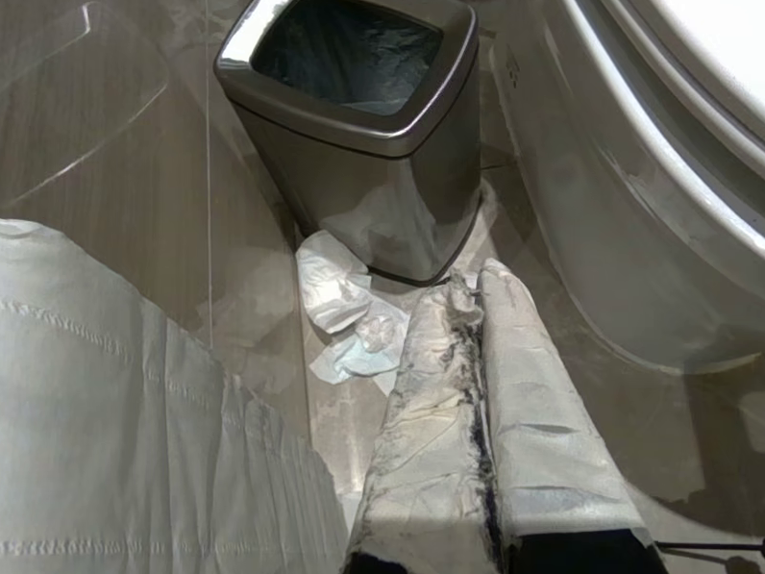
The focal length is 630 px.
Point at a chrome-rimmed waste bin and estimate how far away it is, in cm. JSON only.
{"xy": [365, 118], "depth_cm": 52.7}
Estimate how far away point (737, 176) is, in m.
0.345
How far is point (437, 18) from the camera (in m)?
0.567
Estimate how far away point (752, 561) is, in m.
0.634
